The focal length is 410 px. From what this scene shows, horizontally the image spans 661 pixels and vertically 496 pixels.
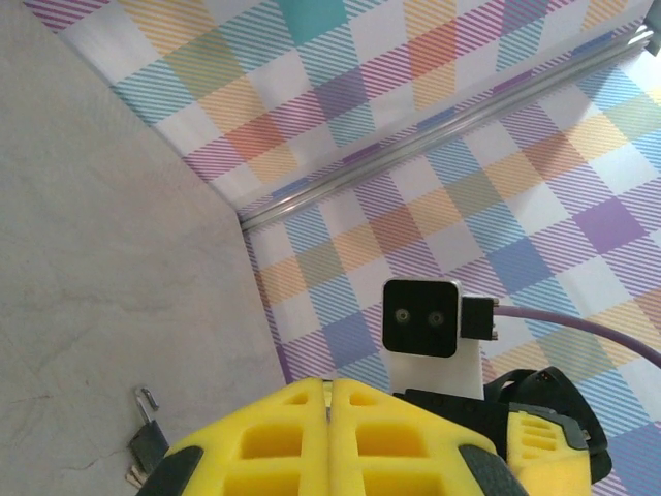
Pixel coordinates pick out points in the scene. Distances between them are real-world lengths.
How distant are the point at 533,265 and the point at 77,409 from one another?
0.743 meters

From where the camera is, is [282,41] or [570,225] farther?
[570,225]

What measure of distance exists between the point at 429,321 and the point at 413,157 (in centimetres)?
75.0

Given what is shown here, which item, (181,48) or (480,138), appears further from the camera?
(480,138)

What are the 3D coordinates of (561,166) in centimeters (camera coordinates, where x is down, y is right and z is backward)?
(-16.6, 47.7, -81.1)

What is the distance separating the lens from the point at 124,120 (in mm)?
542

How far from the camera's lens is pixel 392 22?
64.2 cm

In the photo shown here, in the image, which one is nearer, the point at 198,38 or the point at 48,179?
the point at 48,179

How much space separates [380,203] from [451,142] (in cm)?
21.0

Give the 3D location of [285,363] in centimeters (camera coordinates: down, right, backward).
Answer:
(22.8, -7.8, -81.4)

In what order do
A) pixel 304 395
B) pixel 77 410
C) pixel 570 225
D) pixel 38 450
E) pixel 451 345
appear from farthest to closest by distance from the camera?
pixel 570 225, pixel 77 410, pixel 38 450, pixel 451 345, pixel 304 395

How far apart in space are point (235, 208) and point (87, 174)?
493mm

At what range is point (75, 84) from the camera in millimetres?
461

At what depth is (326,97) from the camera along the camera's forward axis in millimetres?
727

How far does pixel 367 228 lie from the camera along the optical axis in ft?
2.887

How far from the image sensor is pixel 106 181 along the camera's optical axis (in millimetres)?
437

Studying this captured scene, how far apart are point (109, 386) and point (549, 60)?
0.976 meters

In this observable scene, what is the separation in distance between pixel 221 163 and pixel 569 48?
754 mm

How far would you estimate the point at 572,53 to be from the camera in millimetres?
855

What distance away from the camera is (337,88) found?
71.9 cm

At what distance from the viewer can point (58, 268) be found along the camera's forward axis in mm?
315

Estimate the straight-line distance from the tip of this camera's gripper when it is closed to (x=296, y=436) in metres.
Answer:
0.024

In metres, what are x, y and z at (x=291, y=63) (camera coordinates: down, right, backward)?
(-0.295, -0.052, -0.642)

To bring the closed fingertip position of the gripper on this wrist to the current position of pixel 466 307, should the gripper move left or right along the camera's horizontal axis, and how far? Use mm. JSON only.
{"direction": "right", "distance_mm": 74}

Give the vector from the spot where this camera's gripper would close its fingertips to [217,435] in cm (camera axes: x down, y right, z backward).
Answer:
(-0.5, -1.8, 2.6)

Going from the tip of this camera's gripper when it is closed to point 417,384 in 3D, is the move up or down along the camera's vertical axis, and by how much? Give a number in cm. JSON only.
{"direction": "down", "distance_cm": 3.9}

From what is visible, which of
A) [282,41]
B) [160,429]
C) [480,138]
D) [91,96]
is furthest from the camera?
[480,138]
